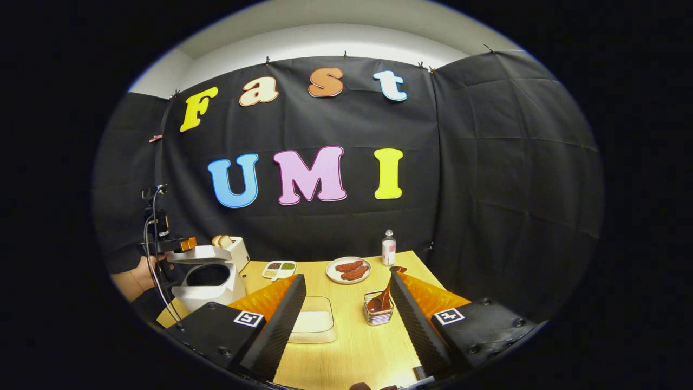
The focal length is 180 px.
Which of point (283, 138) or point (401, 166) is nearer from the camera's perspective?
point (283, 138)

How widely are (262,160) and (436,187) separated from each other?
1.017 meters

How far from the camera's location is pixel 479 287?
2.070 ft

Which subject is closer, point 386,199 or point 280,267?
point 280,267

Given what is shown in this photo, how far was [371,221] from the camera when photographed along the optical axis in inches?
37.15

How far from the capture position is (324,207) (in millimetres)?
898

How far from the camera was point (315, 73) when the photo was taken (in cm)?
76.5

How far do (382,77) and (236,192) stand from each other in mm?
1173

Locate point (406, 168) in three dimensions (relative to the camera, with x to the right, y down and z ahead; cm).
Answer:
(33.5, -19.6, 92.8)

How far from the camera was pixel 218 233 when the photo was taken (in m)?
0.817

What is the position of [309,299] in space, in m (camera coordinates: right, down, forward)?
(-0.138, 0.422, 0.530)

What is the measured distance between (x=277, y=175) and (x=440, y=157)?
3.165ft

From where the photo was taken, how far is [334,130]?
0.841m

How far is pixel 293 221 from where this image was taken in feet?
2.919

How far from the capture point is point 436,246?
38.89 inches

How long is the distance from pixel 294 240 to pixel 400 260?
22.46 inches

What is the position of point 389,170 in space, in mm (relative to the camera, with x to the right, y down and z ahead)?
(226, -175, 915)

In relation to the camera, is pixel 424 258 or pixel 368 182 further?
pixel 424 258

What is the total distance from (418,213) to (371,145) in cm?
52.9

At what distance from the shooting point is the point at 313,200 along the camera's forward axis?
885 millimetres

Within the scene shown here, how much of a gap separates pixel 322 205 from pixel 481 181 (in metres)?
0.865
